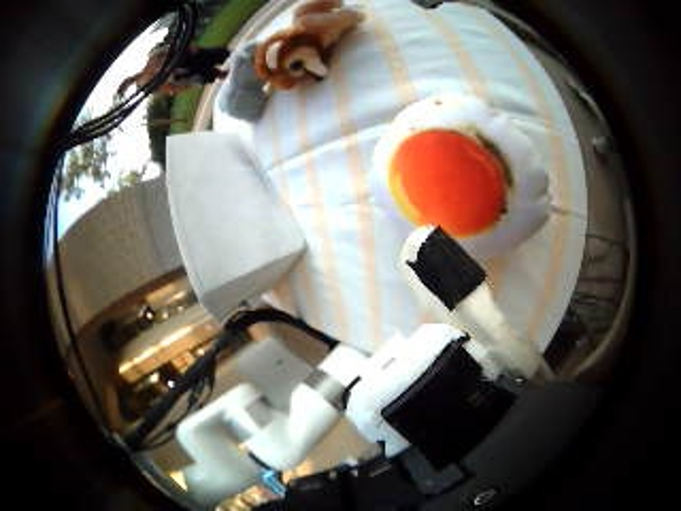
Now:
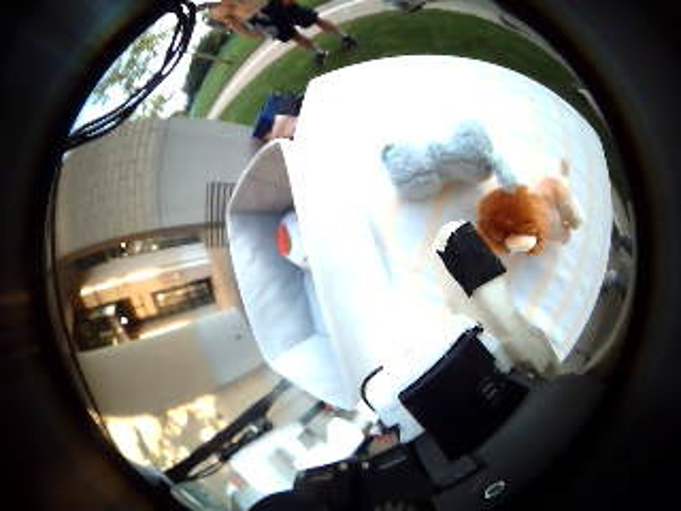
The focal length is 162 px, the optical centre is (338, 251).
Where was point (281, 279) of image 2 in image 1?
hidden
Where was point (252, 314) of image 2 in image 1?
[197, 276]
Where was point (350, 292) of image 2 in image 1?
[196, 187]
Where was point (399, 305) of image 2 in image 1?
[285, 204]
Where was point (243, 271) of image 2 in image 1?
[188, 244]
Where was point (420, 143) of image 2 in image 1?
[223, 84]
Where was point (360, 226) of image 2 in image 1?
[223, 155]
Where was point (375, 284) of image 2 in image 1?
[236, 184]
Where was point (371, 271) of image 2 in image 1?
[230, 177]
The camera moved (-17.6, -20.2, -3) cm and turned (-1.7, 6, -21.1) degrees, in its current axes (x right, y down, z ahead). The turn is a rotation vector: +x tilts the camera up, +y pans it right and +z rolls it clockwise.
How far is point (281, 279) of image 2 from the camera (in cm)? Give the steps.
Same point in image 1: hidden, so can't triangulate
Depth by eye ≈ 35.1 cm
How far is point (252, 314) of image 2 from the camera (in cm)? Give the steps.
Same point in image 1: (197, 276)
Lens distortion: too large to triangulate
Depth by eye ≈ 29.0 cm
